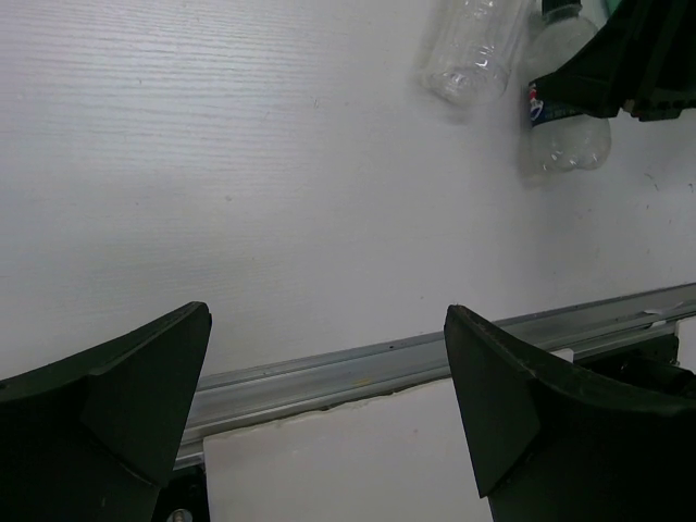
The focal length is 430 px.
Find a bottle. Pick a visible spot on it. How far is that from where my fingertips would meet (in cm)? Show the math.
Where the fingertips would meet: at (324, 313), depth ≈ 14.9 cm
Bottle: at (470, 64), depth ≈ 32.3 cm
Forward = object depth - fingertip depth = 32.3 - 14.9 = 17.4 cm
Right of the fingertips ≈ 10.5 cm
Down from the fingertips ≈ -16.9 cm
Total distance = √(forward² + right² + down²) = √(17.4² + 10.5² + (-16.9)²) = 26.4 cm
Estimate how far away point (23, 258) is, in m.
0.264
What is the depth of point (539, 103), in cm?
38.4
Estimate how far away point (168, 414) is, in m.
0.117
